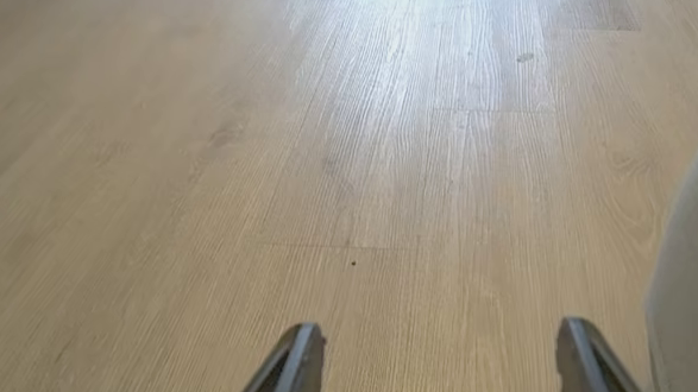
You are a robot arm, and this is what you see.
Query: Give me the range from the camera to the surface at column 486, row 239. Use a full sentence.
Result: The camera is separated from the surface at column 486, row 239 by 63.0 cm.
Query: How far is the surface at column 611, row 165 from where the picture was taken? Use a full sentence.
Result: The surface at column 611, row 165 is at a depth of 71.0 cm.
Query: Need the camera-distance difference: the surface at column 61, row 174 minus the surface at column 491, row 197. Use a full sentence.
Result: In this image, the surface at column 61, row 174 is behind the surface at column 491, row 197 by roughly 13.1 cm.
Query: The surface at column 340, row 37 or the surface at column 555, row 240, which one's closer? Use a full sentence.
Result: Of the surface at column 555, row 240 and the surface at column 340, row 37, nearest the camera position is the surface at column 555, row 240.
